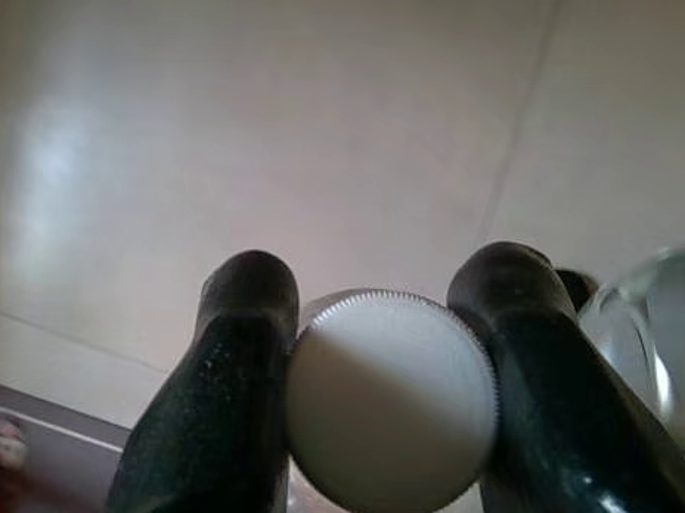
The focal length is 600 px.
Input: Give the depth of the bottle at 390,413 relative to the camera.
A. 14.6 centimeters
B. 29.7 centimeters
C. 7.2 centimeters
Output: C. 7.2 centimeters
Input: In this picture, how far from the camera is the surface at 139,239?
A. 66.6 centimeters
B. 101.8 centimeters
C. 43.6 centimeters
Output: A. 66.6 centimeters
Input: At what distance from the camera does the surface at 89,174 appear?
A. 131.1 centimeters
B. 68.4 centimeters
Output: B. 68.4 centimeters
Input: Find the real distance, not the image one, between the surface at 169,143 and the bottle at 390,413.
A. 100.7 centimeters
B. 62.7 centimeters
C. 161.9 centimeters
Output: B. 62.7 centimeters
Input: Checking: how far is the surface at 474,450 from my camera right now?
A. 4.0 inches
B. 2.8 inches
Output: B. 2.8 inches
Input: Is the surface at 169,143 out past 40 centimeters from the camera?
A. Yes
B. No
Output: A. Yes
